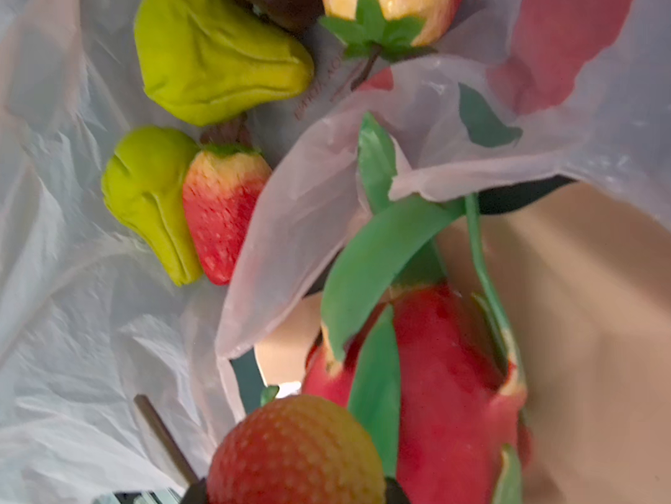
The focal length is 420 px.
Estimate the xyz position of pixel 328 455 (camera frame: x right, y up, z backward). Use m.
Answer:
(-0.002, -0.036, -0.079)

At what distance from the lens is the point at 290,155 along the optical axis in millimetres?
179

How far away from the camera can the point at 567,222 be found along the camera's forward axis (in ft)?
0.497

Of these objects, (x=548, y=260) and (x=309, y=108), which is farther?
(x=309, y=108)

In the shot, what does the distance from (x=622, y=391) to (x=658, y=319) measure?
32 mm

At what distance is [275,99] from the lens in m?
0.221

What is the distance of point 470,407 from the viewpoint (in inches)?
5.56

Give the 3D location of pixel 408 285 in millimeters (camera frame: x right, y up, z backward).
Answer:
(27, -12, -166)

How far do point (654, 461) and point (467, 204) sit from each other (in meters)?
0.108

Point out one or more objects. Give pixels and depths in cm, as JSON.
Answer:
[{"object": "dragon fruit", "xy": [444, 409], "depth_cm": 13.9}, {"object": "peach bowl", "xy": [643, 421], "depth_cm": 16.0}]

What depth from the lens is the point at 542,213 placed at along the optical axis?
6.12 inches

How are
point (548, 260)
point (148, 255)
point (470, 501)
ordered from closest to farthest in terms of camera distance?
1. point (470, 501)
2. point (548, 260)
3. point (148, 255)

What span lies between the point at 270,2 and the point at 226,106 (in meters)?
0.055

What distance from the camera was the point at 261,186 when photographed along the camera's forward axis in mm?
217

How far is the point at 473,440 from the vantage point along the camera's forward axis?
0.453 feet

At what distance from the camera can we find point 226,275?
0.743 feet

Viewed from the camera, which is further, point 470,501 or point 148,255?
point 148,255

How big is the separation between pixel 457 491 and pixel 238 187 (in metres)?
0.155
